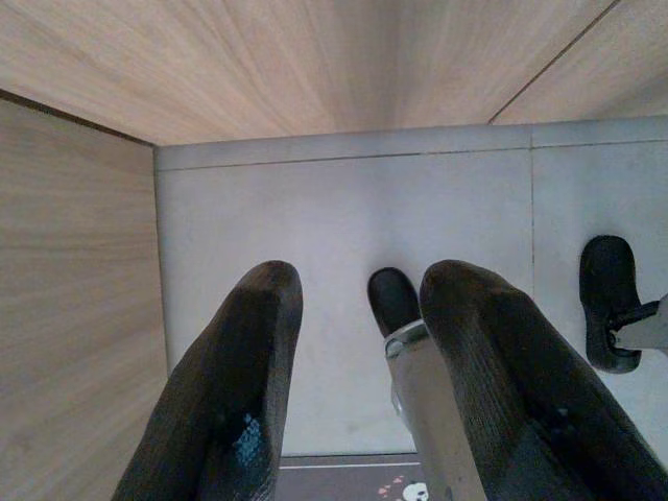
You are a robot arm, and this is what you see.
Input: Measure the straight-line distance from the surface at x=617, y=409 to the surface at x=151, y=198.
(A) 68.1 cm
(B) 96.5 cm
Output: (A) 68.1 cm
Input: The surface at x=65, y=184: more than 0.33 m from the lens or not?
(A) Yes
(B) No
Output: (A) Yes
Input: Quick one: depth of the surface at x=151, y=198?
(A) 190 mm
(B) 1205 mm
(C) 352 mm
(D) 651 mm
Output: (D) 651 mm
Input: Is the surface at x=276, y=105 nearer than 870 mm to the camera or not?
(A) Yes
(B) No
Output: (A) Yes
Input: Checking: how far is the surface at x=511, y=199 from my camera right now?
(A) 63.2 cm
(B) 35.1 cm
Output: (A) 63.2 cm
